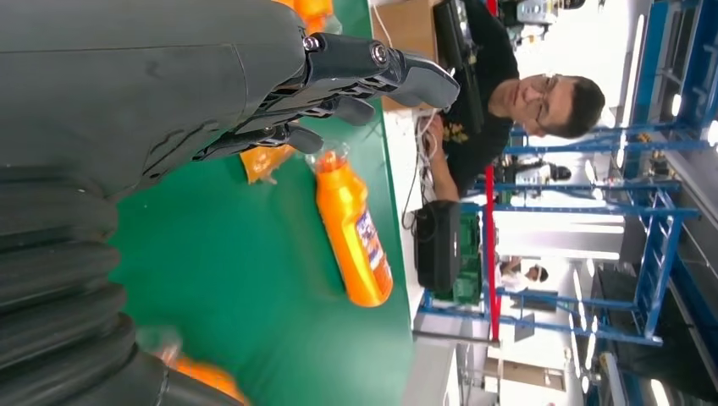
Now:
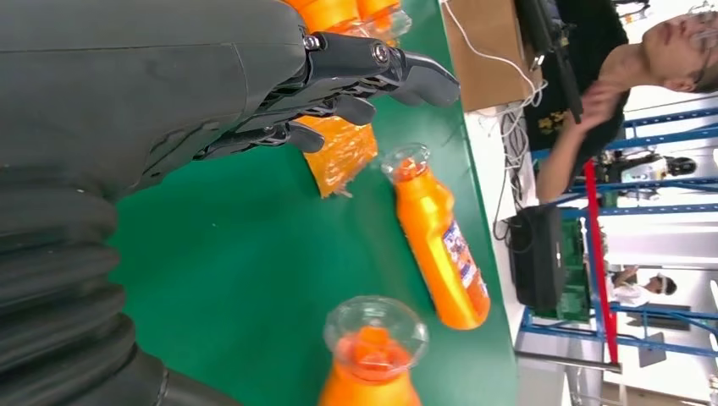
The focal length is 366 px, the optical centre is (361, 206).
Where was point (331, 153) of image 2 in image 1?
hidden
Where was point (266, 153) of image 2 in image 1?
hidden
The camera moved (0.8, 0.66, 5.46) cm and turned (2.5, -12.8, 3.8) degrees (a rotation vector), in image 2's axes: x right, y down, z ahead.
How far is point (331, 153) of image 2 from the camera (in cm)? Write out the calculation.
Same point in image 1: hidden, so can't triangulate
Depth by eye ≈ 40.9 cm
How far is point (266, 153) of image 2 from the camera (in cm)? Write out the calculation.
Same point in image 1: hidden, so can't triangulate
Depth by eye ≈ 34.7 cm
